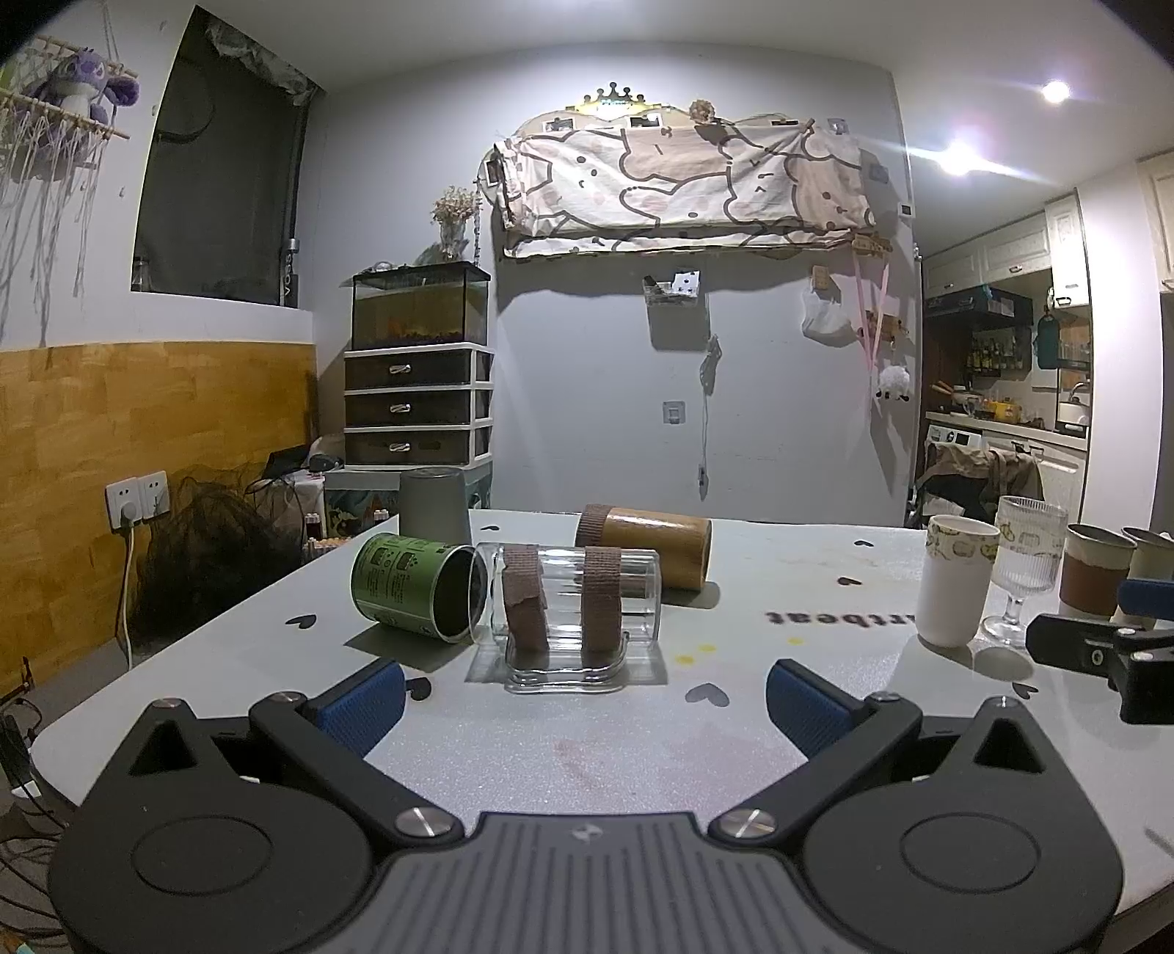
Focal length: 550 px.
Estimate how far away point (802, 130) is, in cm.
106.3
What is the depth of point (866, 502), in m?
1.318
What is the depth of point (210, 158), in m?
0.877
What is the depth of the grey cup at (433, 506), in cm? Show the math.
Actual size ~ 6.3 cm
Opposite edges: (398, 508), (467, 505)
Size in pixels = sqrt((467 - 398)**2 + (508 - 505)**2) = 69 px
Depth = focal length * actual size / size in pixels = 550 * 6.3 / 69 = 50.2 cm
